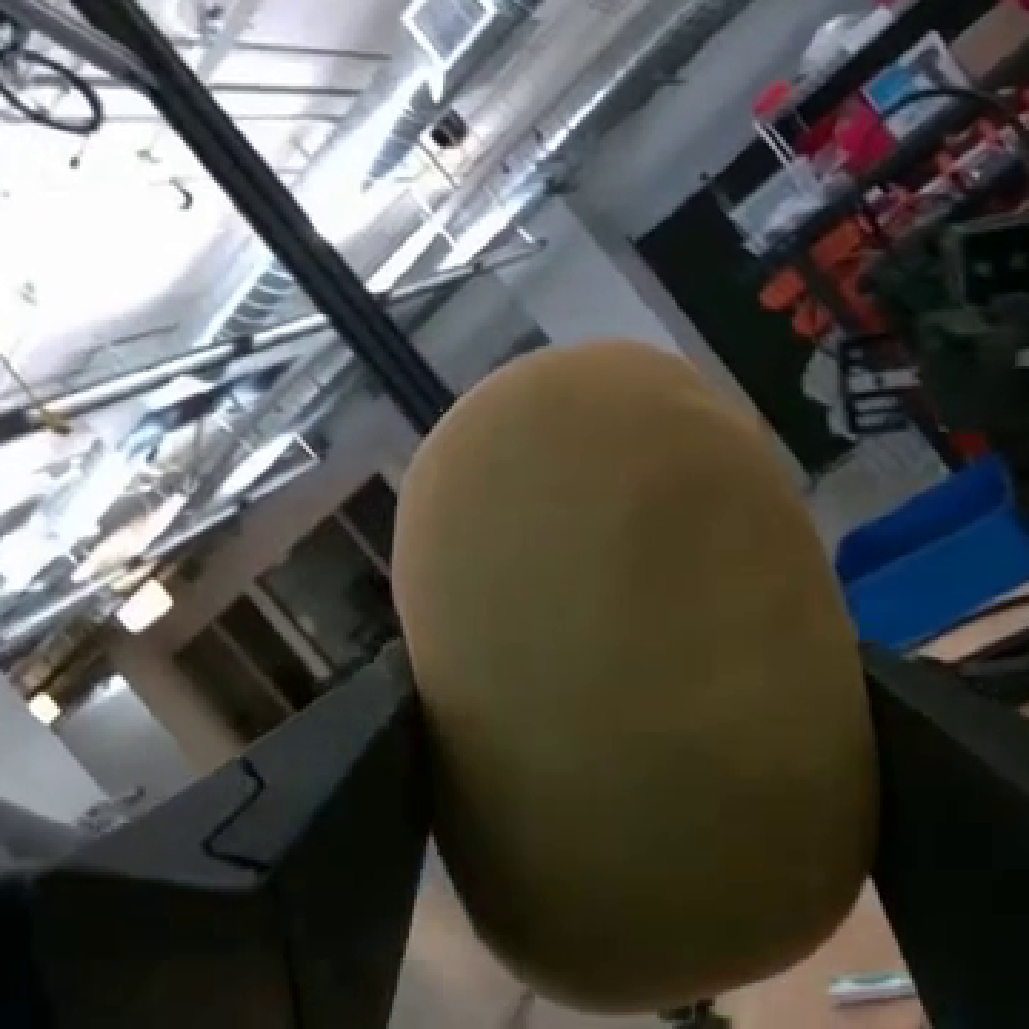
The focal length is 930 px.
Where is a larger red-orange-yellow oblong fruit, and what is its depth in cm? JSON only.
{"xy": [633, 647], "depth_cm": 8.8}
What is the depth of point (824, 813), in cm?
8.7
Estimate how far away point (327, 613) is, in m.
5.248
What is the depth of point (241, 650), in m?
5.164
